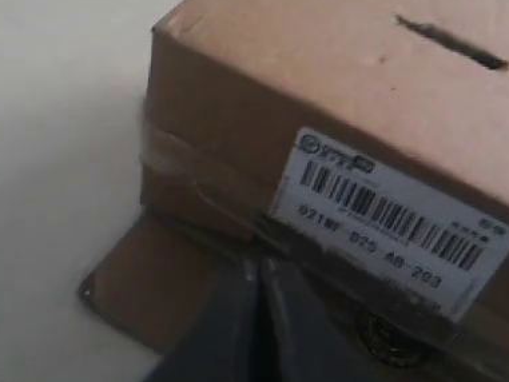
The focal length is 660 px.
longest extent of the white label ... 7.5 cm
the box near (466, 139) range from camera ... 21.5 cm
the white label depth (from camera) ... 21.9 cm
